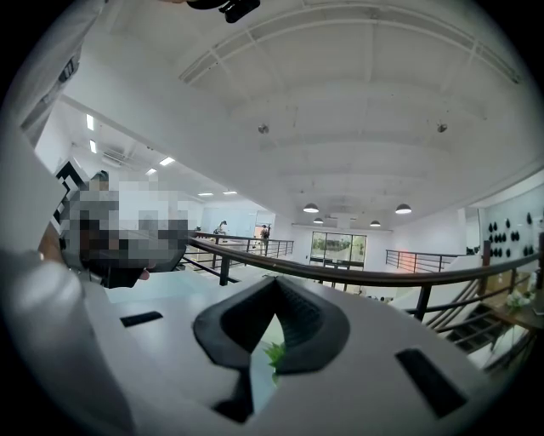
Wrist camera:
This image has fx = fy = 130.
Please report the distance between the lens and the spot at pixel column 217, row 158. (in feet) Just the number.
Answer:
8.1
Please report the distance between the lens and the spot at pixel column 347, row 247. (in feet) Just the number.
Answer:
20.9
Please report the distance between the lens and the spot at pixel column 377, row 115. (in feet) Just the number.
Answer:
5.9
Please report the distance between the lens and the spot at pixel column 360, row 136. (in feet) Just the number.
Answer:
8.1
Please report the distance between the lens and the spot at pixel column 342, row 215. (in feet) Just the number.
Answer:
20.1
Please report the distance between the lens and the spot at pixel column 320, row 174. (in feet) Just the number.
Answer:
14.3
